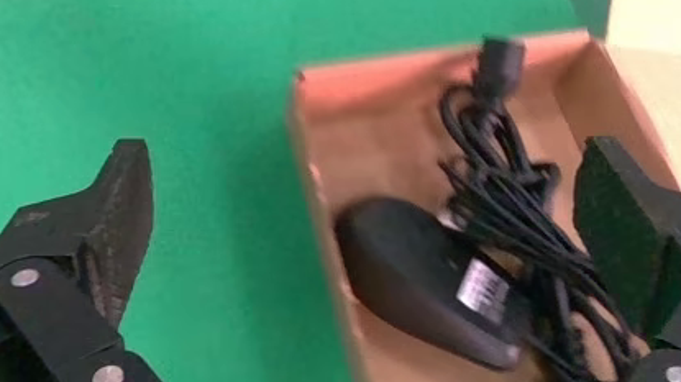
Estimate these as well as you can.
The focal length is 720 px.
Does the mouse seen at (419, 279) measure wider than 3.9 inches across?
No
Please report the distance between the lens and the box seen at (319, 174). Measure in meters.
Around 0.37 meters
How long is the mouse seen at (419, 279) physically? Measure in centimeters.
Around 10 centimeters
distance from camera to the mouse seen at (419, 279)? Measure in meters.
Around 0.32 meters
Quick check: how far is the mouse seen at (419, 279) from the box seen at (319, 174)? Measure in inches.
Around 3 inches
